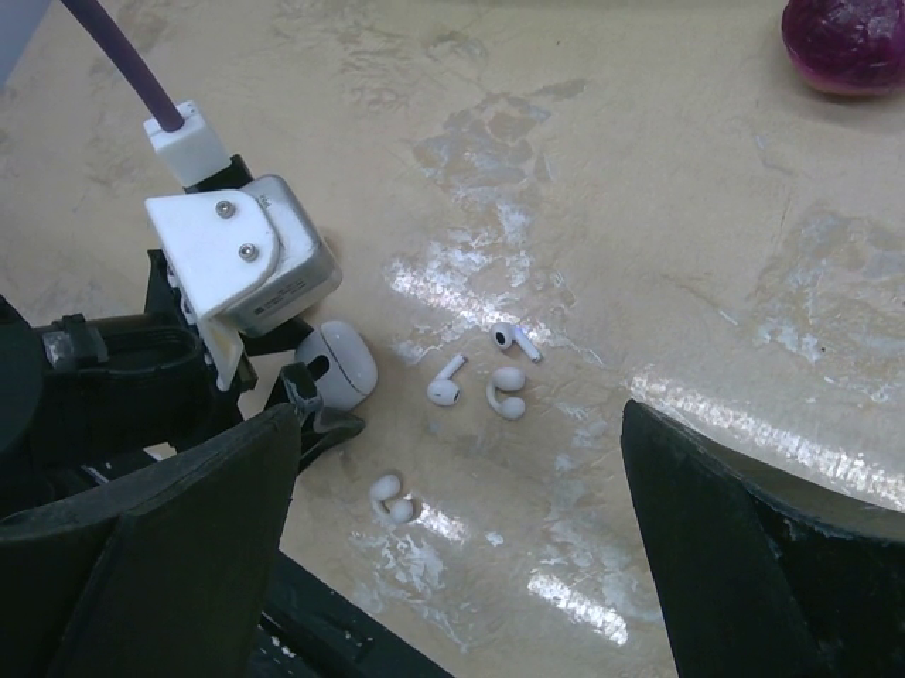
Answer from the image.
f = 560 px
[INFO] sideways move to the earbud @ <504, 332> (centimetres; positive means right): 2.3
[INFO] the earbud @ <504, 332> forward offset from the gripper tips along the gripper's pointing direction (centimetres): 11.6
